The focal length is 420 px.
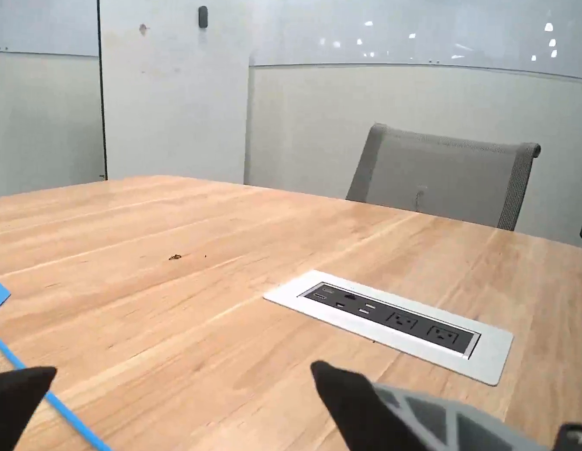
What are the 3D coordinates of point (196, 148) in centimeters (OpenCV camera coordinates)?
(-61.3, -53.2, 281.3)

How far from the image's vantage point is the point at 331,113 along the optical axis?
298.6 centimetres

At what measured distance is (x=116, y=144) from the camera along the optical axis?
227.2 cm

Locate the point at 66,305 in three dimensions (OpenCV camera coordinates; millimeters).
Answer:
(-240, 85, 414)

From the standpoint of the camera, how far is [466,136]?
2580 millimetres

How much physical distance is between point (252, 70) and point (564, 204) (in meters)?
2.210

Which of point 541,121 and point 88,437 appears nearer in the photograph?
point 88,437

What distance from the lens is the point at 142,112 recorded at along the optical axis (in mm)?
2387

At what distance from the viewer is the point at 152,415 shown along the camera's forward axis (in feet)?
0.908

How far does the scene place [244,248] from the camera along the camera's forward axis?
0.657 metres

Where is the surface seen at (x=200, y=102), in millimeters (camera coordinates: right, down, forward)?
(-566, -826, 2759)

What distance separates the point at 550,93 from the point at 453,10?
0.696 m

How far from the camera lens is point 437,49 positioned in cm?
256.9

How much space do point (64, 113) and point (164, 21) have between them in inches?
31.20

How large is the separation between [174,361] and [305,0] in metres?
3.080

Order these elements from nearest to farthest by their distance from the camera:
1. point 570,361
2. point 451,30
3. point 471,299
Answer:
point 570,361 → point 471,299 → point 451,30

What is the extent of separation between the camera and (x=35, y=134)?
6.712 feet

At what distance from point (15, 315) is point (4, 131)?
2.004m

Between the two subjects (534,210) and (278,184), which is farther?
(278,184)

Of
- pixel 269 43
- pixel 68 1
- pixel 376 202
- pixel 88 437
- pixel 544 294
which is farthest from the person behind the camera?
pixel 269 43

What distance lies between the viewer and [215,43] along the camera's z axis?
108.11 inches

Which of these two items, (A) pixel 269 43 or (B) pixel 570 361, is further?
(A) pixel 269 43

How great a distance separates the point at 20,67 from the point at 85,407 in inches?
88.85
